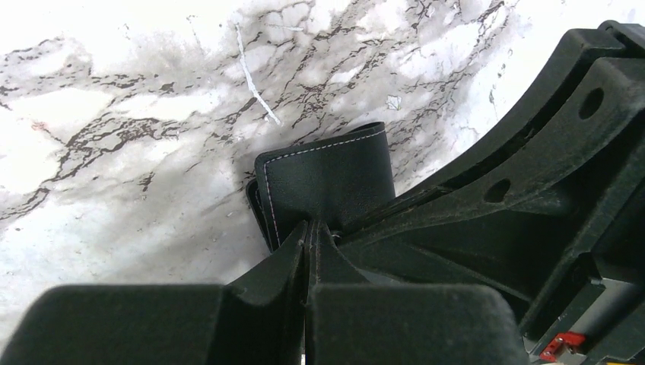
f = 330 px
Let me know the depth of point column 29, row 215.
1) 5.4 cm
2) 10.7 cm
2
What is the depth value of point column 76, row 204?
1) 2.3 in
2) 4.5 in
2
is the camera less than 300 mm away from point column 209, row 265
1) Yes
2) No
1
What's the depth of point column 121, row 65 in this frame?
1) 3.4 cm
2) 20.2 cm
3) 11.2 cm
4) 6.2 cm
3
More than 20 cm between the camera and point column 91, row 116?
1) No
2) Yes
1
